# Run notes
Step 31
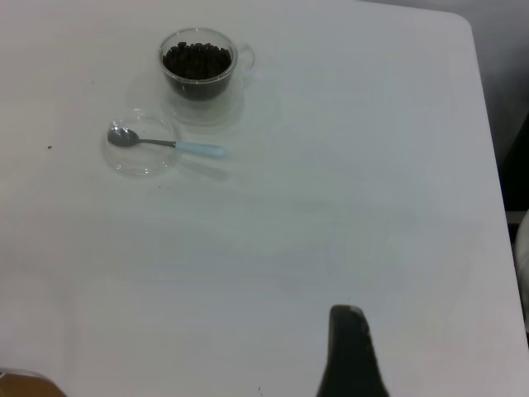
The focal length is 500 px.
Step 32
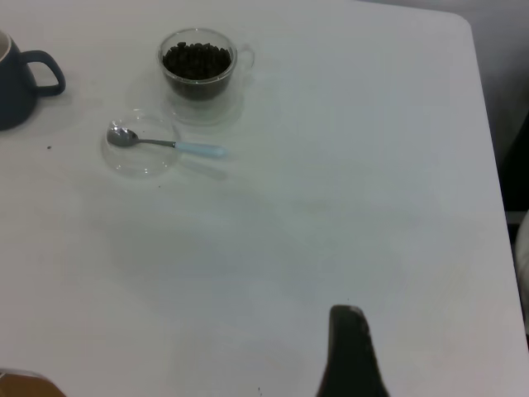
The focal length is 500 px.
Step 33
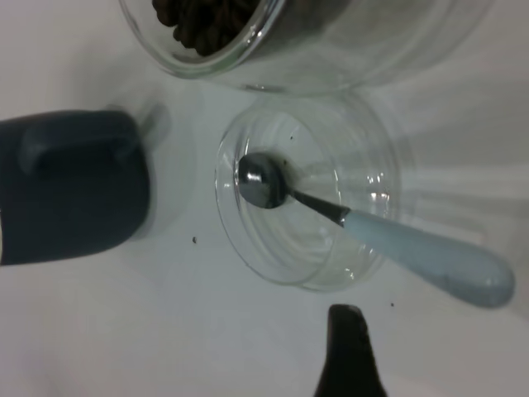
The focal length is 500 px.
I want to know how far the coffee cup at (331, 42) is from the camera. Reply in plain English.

Maybe 193 millimeters.

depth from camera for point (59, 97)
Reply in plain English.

Its depth is about 397 millimeters.

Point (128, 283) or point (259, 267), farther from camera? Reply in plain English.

Point (128, 283) is more distant.

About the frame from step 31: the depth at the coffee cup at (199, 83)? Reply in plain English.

Roughly 531 millimeters.

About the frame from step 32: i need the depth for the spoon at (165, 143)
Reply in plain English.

It's 573 millimeters away.

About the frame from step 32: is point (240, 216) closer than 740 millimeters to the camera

yes

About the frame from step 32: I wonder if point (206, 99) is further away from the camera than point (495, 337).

yes

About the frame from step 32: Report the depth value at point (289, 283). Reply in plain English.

Somewhere near 491 millimeters.

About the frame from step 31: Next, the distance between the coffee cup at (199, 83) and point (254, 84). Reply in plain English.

It comes to 116 millimeters.

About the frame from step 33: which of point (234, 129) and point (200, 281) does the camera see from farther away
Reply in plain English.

Point (200, 281), it's more distant.

